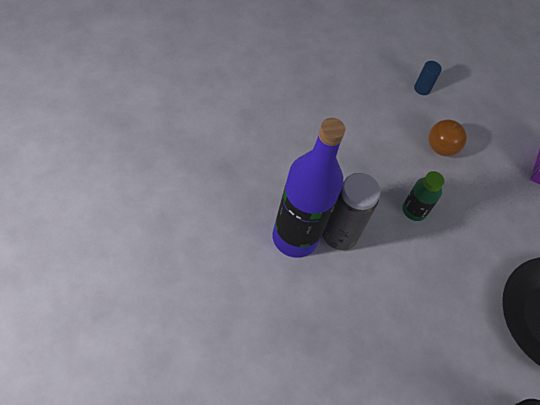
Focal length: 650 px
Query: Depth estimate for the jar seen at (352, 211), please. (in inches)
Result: I'd estimate 36.5 inches.
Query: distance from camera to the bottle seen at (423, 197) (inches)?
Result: About 40.3 inches from the camera.
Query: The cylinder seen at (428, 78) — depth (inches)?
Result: Estimated at 46.5 inches.
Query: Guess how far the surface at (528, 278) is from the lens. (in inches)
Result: Looks like 41.1 inches.
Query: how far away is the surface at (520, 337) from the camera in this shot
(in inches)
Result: Depth: 38.9 inches.
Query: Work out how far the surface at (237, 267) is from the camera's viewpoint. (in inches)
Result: That's 39.7 inches.
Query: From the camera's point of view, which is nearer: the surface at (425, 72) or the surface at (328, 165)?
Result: The surface at (328, 165) is in front.
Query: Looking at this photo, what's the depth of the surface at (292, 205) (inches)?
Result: Approximately 35.5 inches.
